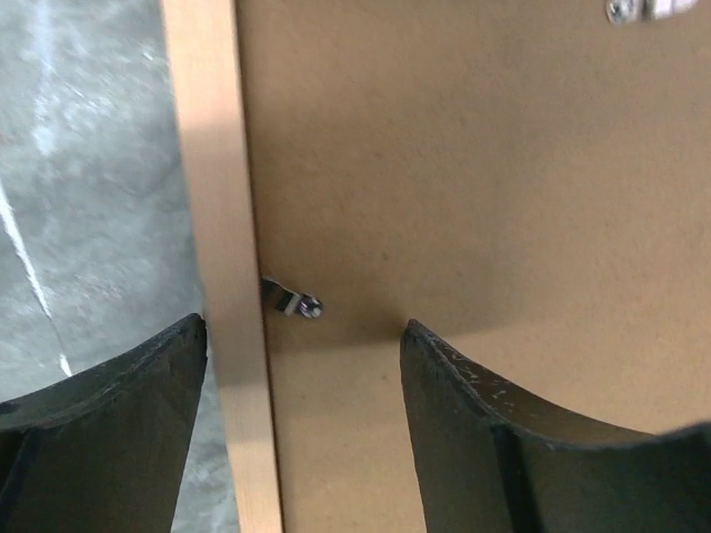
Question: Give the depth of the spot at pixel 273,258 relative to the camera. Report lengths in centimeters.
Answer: 14.1

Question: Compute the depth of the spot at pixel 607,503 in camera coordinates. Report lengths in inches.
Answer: 1.9

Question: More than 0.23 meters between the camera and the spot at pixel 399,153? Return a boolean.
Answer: false

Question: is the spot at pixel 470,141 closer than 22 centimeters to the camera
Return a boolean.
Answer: true

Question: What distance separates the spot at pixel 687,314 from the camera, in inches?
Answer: 6.7

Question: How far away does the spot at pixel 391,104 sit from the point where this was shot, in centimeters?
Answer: 13.0

